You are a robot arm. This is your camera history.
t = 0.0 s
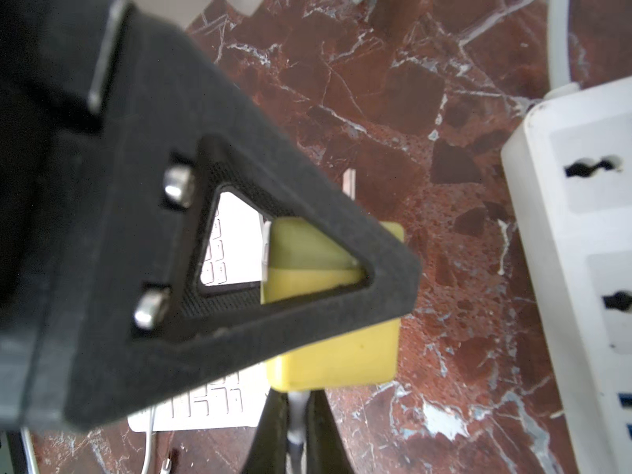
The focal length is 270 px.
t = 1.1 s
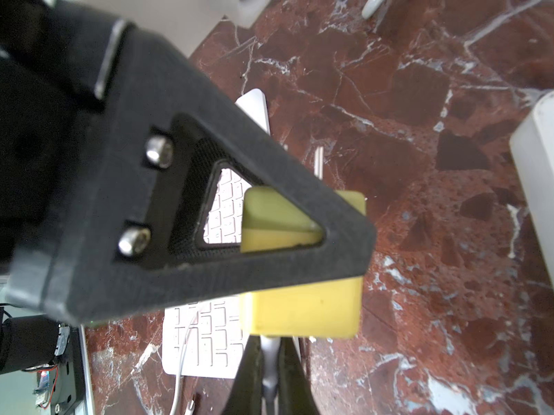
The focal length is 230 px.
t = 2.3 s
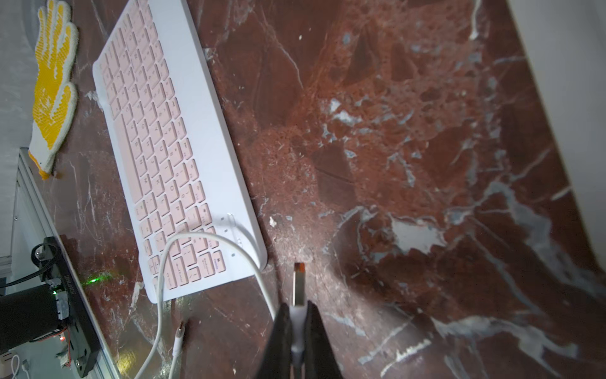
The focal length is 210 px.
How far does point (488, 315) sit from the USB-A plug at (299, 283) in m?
0.077 m
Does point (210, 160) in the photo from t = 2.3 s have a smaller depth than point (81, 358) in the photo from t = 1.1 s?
Yes
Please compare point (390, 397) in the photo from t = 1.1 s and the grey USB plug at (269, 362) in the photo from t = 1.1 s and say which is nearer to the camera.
The grey USB plug at (269, 362) in the photo from t = 1.1 s
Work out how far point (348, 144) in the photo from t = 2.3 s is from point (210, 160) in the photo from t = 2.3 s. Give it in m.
0.099 m
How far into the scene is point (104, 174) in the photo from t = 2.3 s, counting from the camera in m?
0.244 m
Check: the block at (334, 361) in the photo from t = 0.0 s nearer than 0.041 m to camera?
No
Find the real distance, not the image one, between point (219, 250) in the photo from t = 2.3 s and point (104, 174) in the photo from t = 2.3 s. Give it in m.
0.197 m
